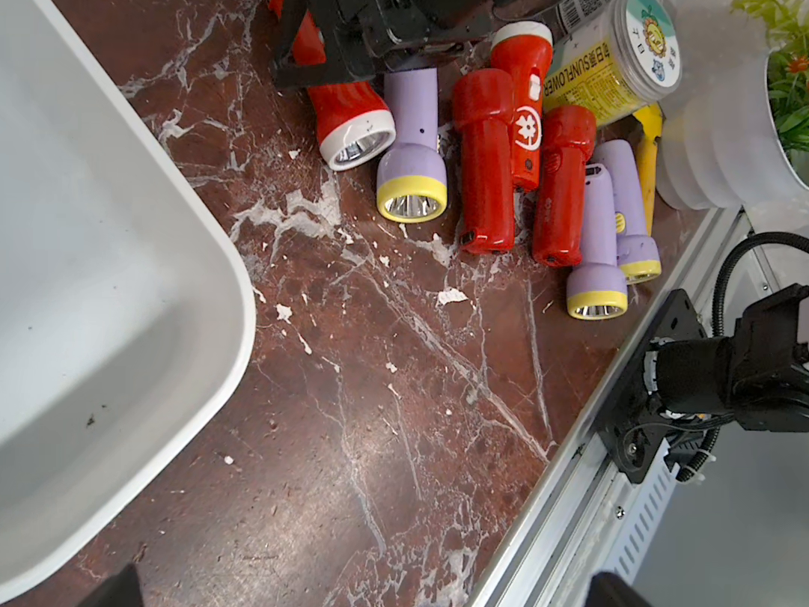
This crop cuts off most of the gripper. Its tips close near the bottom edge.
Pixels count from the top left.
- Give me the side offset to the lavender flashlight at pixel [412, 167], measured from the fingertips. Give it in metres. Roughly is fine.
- 0.03 m right
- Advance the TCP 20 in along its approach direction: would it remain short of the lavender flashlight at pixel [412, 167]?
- nope
